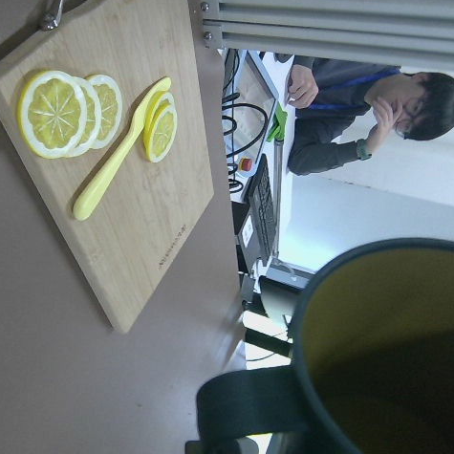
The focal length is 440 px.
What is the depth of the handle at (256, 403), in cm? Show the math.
Actual span ≈ 2.9 cm
Edges: (198, 416), (301, 394)
Span in the image = sqrt((301 - 198)^2 + (416 - 394)^2) = 105 px
Distance from the camera = focal length * actual span / span in the image = 440 * 2.9 / 105 = 12.2 cm
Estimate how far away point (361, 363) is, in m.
0.166
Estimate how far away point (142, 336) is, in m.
0.585
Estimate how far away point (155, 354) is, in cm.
63.8
